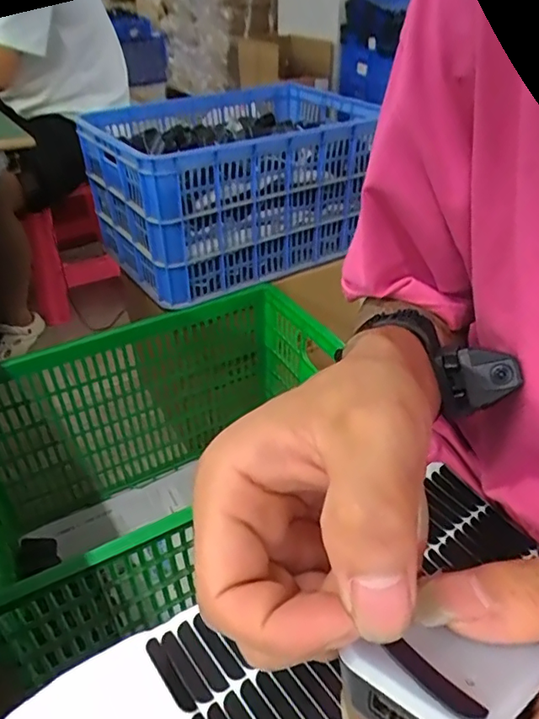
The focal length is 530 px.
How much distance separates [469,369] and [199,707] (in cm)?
20.7

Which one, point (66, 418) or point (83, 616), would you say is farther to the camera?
point (66, 418)

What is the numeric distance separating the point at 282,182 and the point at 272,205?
4.7 cm

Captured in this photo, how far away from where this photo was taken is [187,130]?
1148mm

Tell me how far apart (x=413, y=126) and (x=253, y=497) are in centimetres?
22.7

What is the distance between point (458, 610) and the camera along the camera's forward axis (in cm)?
14.8

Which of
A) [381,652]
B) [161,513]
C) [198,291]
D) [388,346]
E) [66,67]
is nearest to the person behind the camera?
[381,652]

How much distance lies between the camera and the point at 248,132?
3.769 ft

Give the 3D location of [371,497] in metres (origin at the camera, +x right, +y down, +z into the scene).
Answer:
(0.027, 0.036, 0.136)

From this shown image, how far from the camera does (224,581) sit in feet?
0.490

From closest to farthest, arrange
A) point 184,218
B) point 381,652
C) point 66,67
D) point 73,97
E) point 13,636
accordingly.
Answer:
point 381,652
point 13,636
point 184,218
point 66,67
point 73,97

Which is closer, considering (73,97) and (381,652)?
(381,652)

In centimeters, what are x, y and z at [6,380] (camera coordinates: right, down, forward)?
(-45.5, 3.7, 90.8)

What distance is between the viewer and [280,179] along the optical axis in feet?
3.332

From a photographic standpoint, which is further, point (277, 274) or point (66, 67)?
point (66, 67)

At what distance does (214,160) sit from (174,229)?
0.450ft

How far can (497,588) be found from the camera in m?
0.150

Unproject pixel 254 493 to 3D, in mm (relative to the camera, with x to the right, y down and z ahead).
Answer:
(-5, 41, 162)

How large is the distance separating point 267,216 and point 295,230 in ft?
0.257

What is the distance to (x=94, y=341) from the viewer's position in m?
0.946

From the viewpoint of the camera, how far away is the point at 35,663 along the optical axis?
677mm

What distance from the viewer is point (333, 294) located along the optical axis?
165.7cm

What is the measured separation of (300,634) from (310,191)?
3.358 feet
